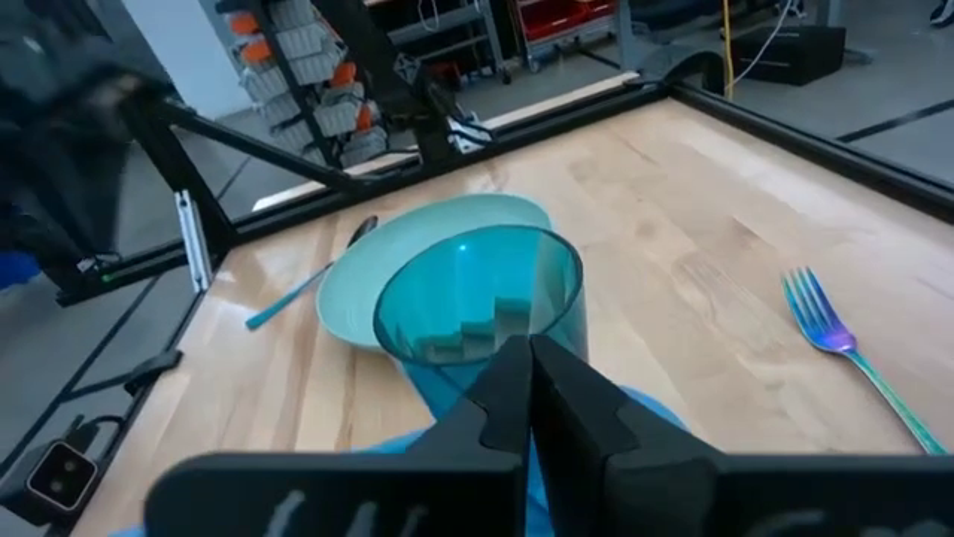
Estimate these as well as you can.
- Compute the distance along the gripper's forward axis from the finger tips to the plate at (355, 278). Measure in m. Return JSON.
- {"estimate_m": 0.367}
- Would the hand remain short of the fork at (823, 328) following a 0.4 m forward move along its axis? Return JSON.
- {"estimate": false}
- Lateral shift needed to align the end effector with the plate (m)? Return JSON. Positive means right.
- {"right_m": -0.140}
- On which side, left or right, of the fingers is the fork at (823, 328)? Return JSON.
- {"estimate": "right"}
